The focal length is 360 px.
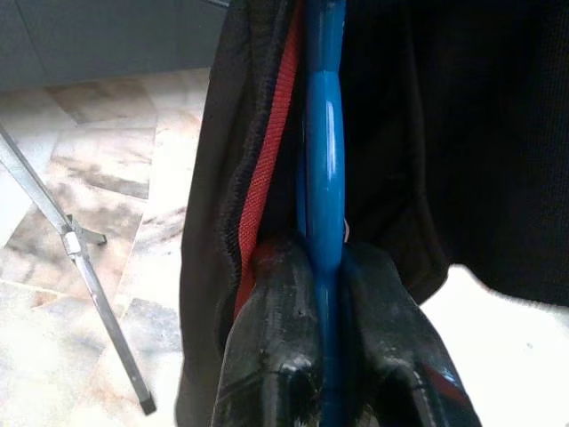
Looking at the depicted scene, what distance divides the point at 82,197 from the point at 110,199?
7.9cm

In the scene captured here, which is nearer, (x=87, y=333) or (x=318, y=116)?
(x=318, y=116)

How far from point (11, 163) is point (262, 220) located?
1.709ft

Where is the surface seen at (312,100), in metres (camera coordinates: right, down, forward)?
(0.005, -0.025, 0.080)

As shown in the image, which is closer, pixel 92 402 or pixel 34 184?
pixel 34 184

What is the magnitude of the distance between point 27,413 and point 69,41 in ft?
2.950

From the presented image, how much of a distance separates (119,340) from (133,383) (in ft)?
0.317

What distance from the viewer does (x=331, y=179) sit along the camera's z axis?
7.9 cm

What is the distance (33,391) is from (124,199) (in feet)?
1.708

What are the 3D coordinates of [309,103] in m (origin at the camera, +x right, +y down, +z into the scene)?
(0.005, -0.025, 0.081)

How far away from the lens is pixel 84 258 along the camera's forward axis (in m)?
0.637

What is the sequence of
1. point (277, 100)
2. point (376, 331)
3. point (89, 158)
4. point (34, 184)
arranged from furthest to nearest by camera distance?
point (89, 158)
point (34, 184)
point (277, 100)
point (376, 331)

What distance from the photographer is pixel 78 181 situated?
3.540 feet

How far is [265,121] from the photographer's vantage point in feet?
0.272

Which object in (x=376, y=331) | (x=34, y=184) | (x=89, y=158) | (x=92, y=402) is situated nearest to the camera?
(x=376, y=331)

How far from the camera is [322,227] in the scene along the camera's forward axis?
0.080 meters

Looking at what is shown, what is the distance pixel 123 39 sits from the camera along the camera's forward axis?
1027 millimetres

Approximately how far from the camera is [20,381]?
2.425ft

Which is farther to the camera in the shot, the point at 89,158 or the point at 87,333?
the point at 89,158

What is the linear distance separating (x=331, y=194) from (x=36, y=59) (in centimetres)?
119.9

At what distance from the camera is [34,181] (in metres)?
0.511

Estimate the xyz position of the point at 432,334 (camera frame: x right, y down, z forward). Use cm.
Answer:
(2.5, 2.0, 6.2)

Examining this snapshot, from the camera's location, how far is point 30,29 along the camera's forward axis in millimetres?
916
